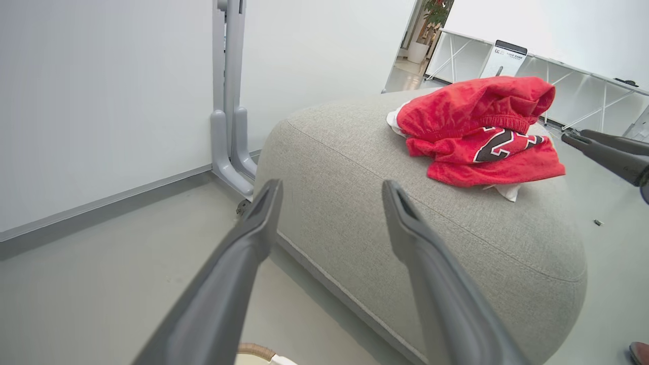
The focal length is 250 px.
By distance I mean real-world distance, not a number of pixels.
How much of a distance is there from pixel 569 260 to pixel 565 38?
3393 millimetres

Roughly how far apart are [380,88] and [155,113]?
105.4 centimetres

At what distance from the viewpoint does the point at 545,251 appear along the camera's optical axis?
28.7cm

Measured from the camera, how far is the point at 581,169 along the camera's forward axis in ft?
5.690

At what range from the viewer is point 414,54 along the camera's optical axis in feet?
14.620

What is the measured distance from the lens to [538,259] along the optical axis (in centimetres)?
28.2

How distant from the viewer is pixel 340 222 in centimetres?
38.1

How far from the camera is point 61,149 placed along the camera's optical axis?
16.04 inches

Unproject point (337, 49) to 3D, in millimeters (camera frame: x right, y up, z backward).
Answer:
(43, 442, -861)

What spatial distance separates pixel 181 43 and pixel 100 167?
0.292 metres

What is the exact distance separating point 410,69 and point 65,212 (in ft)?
14.448

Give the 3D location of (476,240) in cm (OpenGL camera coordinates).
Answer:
(18.3, -7.7, -29.9)

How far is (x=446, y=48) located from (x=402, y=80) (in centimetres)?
77.7

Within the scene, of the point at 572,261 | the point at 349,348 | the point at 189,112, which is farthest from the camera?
the point at 189,112

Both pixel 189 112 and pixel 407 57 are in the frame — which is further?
pixel 407 57

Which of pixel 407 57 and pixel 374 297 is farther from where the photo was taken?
pixel 407 57

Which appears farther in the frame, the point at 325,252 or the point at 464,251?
the point at 325,252

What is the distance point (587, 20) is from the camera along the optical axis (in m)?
2.251

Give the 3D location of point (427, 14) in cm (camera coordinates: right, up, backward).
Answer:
(170.8, 270.5, -407.0)

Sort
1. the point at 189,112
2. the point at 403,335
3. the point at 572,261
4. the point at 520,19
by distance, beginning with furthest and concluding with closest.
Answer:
the point at 520,19 > the point at 189,112 > the point at 403,335 > the point at 572,261

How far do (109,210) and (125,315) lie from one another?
0.274 meters

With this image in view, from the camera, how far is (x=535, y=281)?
27.4cm

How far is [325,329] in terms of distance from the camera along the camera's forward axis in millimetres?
470
